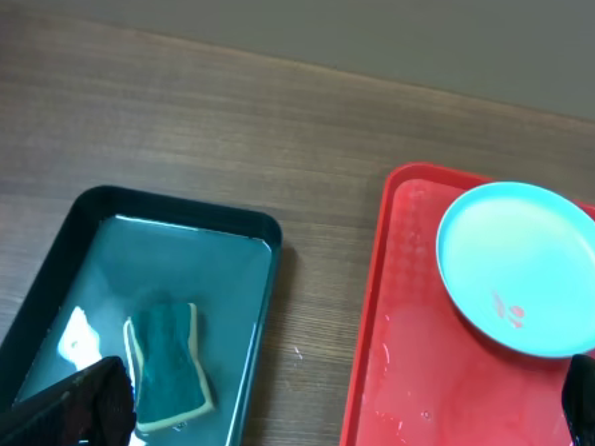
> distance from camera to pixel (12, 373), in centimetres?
35.0 cm
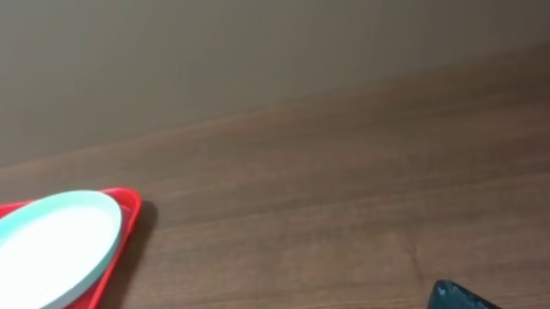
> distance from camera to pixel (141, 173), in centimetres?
53.9 cm
